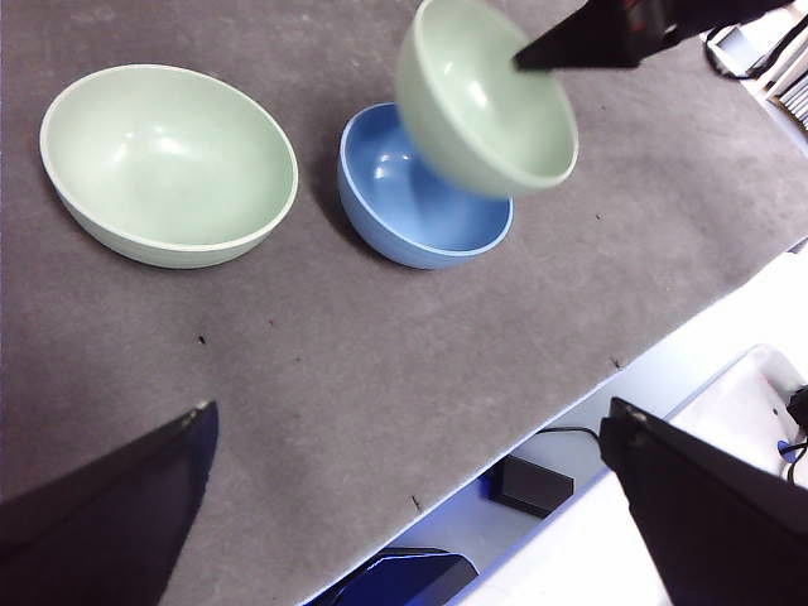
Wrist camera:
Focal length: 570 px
the green bowl located at (169, 164) gripper-relative location (metres; positive means left and down and forward): [0.16, -0.02, 0.28]
